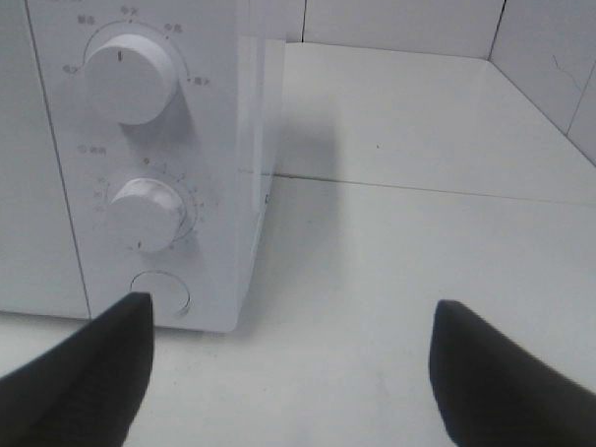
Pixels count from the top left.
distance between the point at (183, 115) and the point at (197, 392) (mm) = 165
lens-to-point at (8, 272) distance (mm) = 301
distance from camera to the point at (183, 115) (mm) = 237
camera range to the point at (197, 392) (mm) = 299
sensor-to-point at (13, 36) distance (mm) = 221
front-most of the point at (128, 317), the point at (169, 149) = point at (128, 317)
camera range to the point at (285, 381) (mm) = 310
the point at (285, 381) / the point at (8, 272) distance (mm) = 181
